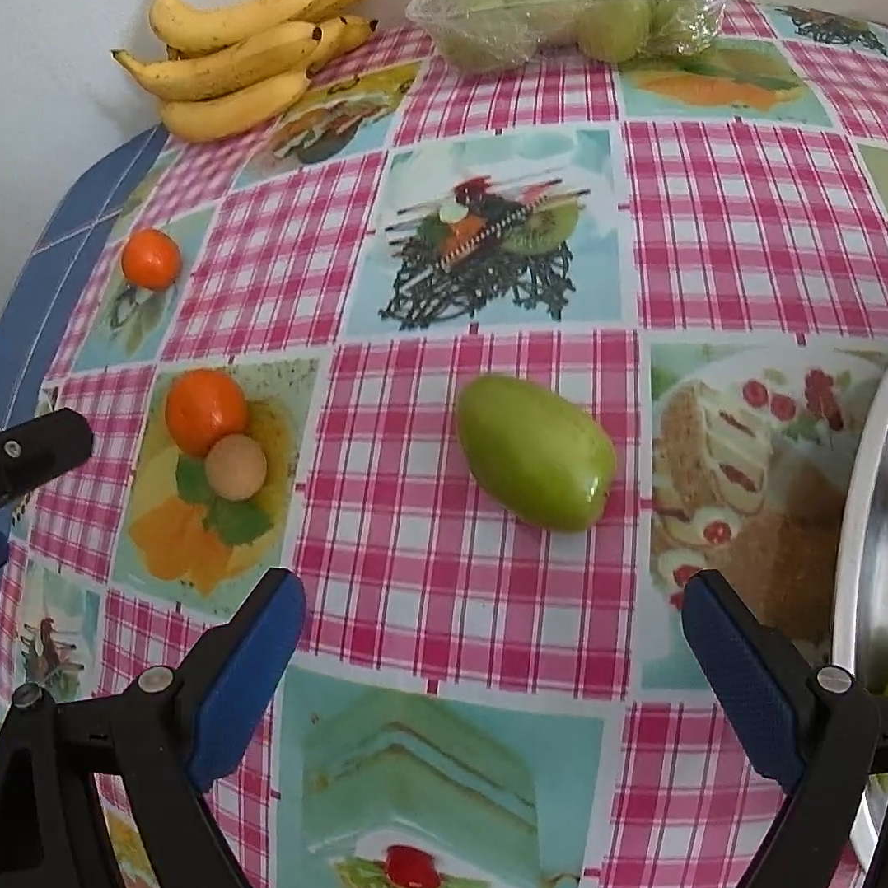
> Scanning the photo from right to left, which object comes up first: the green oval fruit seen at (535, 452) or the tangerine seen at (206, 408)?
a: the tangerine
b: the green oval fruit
b
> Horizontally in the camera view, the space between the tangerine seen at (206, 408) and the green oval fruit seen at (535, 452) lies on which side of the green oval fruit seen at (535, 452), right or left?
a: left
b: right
a
